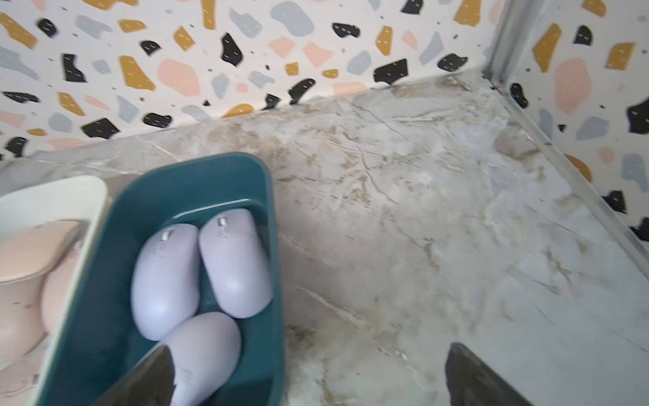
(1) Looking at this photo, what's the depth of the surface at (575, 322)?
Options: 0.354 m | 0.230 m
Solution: 0.230 m
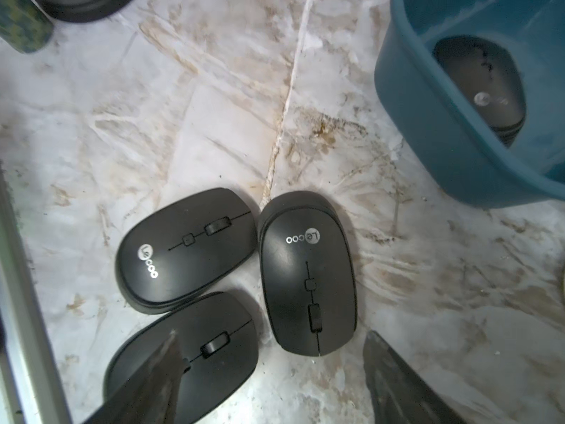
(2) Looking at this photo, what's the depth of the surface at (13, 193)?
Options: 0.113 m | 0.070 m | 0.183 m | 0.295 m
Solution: 0.183 m
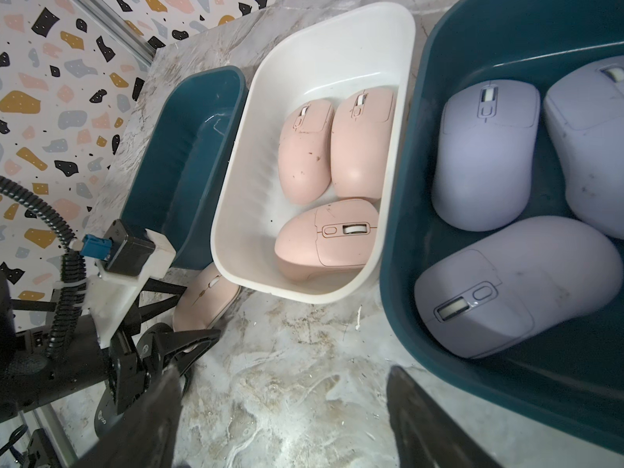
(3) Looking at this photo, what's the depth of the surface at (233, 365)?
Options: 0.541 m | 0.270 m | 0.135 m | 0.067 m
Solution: 0.270 m
